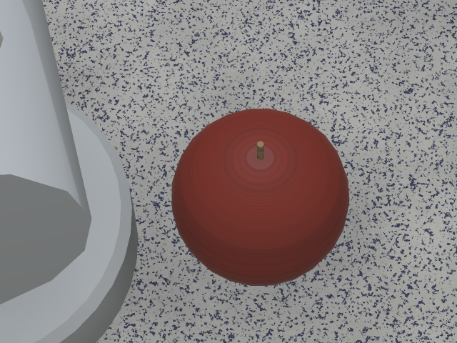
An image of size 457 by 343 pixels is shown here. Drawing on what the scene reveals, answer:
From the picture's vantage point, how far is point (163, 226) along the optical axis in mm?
497

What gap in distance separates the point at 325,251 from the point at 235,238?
0.039 metres

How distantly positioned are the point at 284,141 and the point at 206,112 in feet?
0.291

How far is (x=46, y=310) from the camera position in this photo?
44.3 centimetres

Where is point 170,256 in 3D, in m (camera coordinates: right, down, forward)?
(-0.025, 0.036, 0.490)

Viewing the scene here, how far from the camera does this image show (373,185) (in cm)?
50.4

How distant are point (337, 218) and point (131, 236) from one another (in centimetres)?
8.3

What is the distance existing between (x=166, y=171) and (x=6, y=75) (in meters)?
0.160

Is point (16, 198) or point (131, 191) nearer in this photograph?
point (16, 198)

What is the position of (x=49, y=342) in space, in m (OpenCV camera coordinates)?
(-0.068, 0.065, 0.439)

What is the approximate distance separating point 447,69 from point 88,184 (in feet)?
0.578

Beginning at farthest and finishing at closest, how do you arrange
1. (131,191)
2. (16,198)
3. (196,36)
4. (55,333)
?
(196,36), (131,191), (55,333), (16,198)

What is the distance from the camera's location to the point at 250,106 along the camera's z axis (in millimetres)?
524

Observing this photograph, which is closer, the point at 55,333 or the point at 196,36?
the point at 55,333

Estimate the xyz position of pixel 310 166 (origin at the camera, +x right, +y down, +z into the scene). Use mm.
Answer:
(31, -2, 439)

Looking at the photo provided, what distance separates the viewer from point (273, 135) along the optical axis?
0.443m

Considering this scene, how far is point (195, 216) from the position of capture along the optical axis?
0.442 m

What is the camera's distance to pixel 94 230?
0.458 metres

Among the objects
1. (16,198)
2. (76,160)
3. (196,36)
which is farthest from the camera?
(196,36)

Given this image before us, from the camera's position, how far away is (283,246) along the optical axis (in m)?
0.437

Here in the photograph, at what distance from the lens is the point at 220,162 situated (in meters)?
0.439

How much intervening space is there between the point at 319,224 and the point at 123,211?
0.080m
